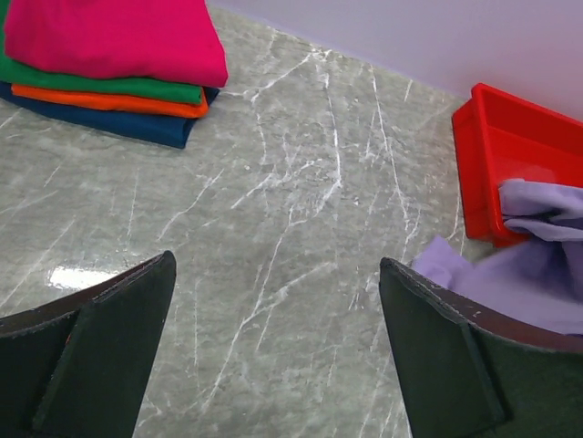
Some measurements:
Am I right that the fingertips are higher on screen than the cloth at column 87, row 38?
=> no
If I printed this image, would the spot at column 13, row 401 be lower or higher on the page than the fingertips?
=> lower
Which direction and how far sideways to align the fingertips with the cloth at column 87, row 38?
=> 20.5cm left
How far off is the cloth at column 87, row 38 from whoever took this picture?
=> 36.1cm
